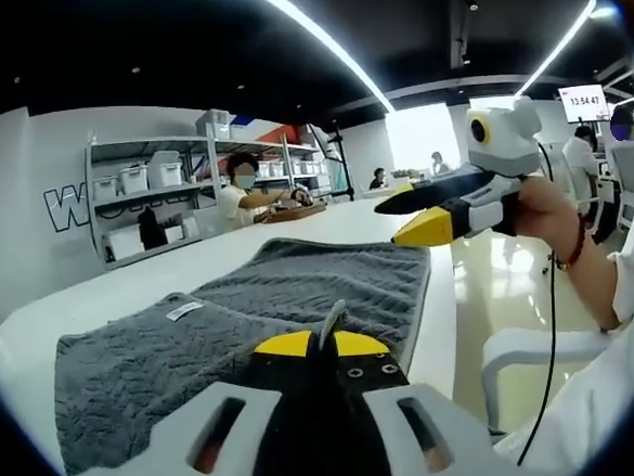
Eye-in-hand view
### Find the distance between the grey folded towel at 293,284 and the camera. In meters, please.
0.31

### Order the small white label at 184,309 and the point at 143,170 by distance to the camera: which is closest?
small white label at 184,309

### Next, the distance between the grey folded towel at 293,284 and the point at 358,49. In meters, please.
3.66

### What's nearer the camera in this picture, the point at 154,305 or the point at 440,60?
point at 154,305

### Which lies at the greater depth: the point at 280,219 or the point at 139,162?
point at 139,162

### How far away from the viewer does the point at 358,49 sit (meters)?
2.51

